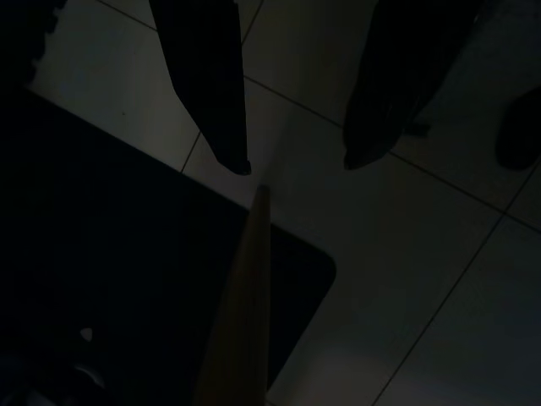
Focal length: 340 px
Question: Checking: how far is point (51, 36) from point (358, 276)? I need it in inches. Reply in plain English.
Answer: About 33.5 inches.

Question: Checking: how far is point (441, 319) from point (327, 246)? I need it in inches. Reply in plain English.
Answer: About 10.7 inches.

Question: Checking: how far is point (334, 133) from point (329, 228)? I need it in inches. Reply in plain English.
Answer: About 7.5 inches.

Question: What's the distance to point (327, 246) from the camera position? I need it in inches. Reply in plain English.
Answer: Close to 27.0 inches.

